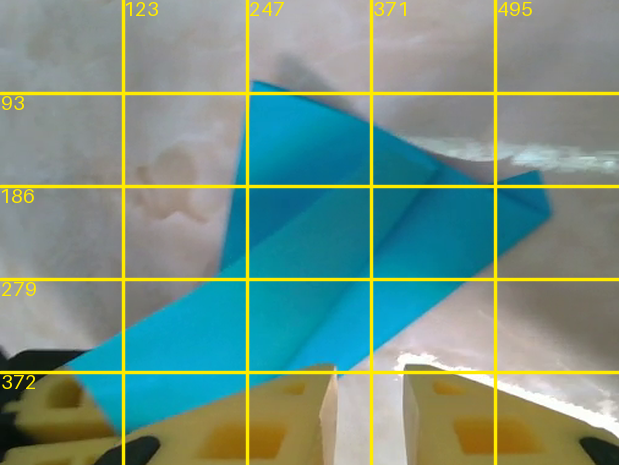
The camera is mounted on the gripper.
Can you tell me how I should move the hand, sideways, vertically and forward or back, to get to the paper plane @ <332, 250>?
That's 10 mm left, 8 mm up and 37 mm forward.
